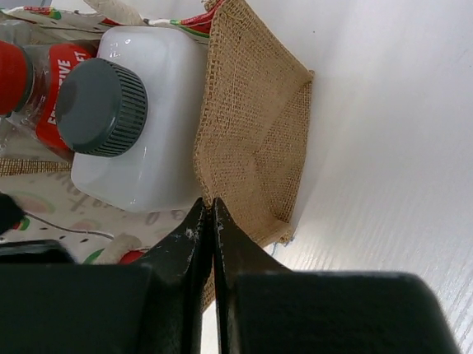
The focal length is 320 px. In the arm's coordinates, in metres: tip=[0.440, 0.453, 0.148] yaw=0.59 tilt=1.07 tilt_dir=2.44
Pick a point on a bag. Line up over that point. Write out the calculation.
Bag: pixel (249, 148)
Going straight down, the gripper lands at: (246, 202)
Gap right in the picture: about 0.008 m
Gap up in the picture: about 0.030 m
Picture right, in the arm's axes = (cos(yaw), sin(yaw)) = (cos(0.59), sin(0.59)) = (0.831, 0.556)
Picture up, in the arm's axes = (-sin(yaw), cos(yaw)) = (-0.556, 0.831)
Move = gap right * picture right + gap up * picture up = 0.008 * (0.831, 0.556) + 0.030 * (-0.556, 0.831) = (-0.010, 0.029) m
Target = tip + move = (0.440, 0.453) + (-0.010, 0.029) = (0.430, 0.482) m
Length of the move = sqrt((-0.010)^2 + 0.029^2) = 0.031 m
Lined up already (within 0.02 m)? 0.031 >= 0.02, so no
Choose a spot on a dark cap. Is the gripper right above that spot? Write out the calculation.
Dark cap: pixel (100, 111)
Going straight down, the gripper lands at: (246, 202)
Gap right in the picture: about -0.015 m
Gap up in the picture: about 0.032 m
Picture right, in the arm's axes = (cos(yaw), sin(yaw)) = (cos(0.59), sin(0.59)) = (0.831, 0.556)
Picture up, in the arm's axes = (-sin(yaw), cos(yaw)) = (-0.556, 0.831)
Move = gap right * picture right + gap up * picture up = -0.015 * (0.831, 0.556) + 0.032 * (-0.556, 0.831) = (-0.030, 0.018) m
Target = tip + move = (0.440, 0.453) + (-0.030, 0.018) = (0.410, 0.471) m
Length of the move = sqrt((-0.030)^2 + 0.018^2) = 0.035 m
Lined up (within 0.02 m)? 0.035 >= 0.02, so no
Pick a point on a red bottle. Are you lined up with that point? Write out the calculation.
Red bottle: pixel (2, 78)
Going straight down, the gripper lands at: (246, 202)
Gap right in the picture: about -0.057 m
Gap up in the picture: about 0.046 m
Picture right, in the arm's axes = (cos(yaw), sin(yaw)) = (cos(0.59), sin(0.59)) = (0.831, 0.556)
Picture up, in the arm's axes = (-sin(yaw), cos(yaw)) = (-0.556, 0.831)
Move = gap right * picture right + gap up * picture up = -0.057 * (0.831, 0.556) + 0.046 * (-0.556, 0.831) = (-0.073, 0.007) m
Target = tip + move = (0.440, 0.453) + (-0.073, 0.007) = (0.367, 0.460) m
Length of the move = sqrt((-0.073)^2 + 0.007^2) = 0.073 m
Lined up (within 0.02 m)? 0.073 >= 0.02, so no
